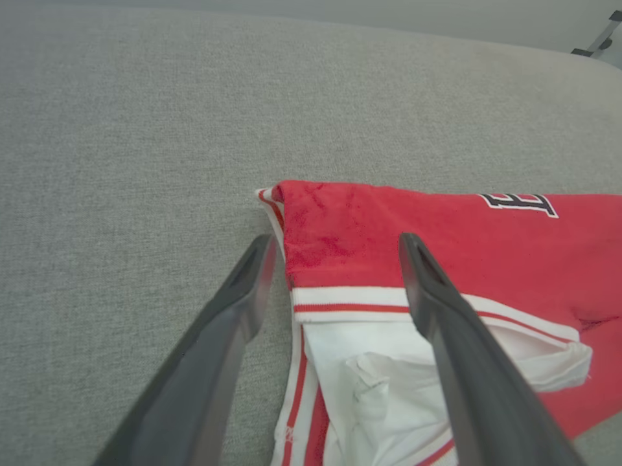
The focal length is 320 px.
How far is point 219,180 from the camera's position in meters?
0.203

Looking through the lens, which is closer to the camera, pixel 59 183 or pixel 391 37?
pixel 59 183

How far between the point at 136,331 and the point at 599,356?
27.4 centimetres

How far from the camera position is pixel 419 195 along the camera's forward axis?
206mm

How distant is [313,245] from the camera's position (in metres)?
0.162

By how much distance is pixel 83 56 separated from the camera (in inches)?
9.63

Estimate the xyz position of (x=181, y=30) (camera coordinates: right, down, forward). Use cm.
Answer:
(-11.8, -18.6, 28.4)

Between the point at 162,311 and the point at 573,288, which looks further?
the point at 573,288

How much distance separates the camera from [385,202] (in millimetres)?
189

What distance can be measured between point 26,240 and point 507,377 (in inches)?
8.58

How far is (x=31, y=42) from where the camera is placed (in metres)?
0.247

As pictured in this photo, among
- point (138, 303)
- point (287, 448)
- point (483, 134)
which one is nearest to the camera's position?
point (287, 448)

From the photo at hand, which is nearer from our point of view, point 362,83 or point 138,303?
point 138,303

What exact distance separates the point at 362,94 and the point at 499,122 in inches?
5.36

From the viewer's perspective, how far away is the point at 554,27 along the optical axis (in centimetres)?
60.6

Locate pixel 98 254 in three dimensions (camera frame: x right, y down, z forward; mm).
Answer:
(-112, 11, 170)

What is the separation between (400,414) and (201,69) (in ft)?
0.909

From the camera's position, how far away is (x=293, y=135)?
0.233 m

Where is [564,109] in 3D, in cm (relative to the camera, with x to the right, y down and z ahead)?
(28.6, -14.0, 33.3)

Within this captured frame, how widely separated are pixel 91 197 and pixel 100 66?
0.416 ft

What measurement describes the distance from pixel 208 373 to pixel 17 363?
0.461ft

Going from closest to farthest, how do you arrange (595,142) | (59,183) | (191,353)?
(191,353) → (59,183) → (595,142)

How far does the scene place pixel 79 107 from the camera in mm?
216
